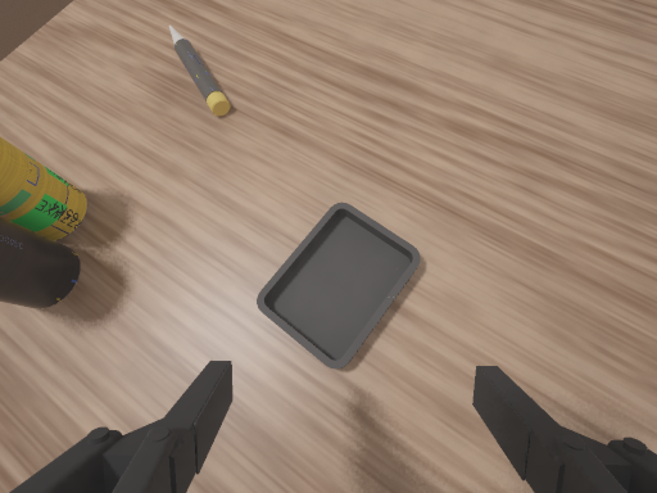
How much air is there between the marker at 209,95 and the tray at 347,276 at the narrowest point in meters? 0.147
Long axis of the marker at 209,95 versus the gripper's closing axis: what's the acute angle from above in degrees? 58
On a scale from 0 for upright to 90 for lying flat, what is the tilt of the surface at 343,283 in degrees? 90
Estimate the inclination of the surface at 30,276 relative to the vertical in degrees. 0
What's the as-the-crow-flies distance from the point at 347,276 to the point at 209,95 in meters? 0.209
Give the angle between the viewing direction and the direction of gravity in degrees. 21
